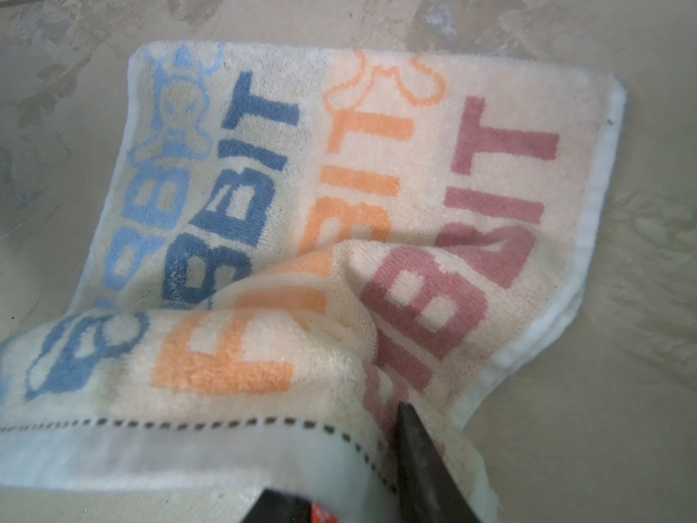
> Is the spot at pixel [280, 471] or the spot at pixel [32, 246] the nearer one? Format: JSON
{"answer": "spot at pixel [280, 471]"}
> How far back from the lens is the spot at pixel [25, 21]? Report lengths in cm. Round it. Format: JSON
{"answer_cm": 25}
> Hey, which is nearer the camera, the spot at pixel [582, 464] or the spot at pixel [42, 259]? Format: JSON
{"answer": "spot at pixel [582, 464]"}
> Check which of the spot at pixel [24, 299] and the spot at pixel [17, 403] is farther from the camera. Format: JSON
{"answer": "spot at pixel [24, 299]"}
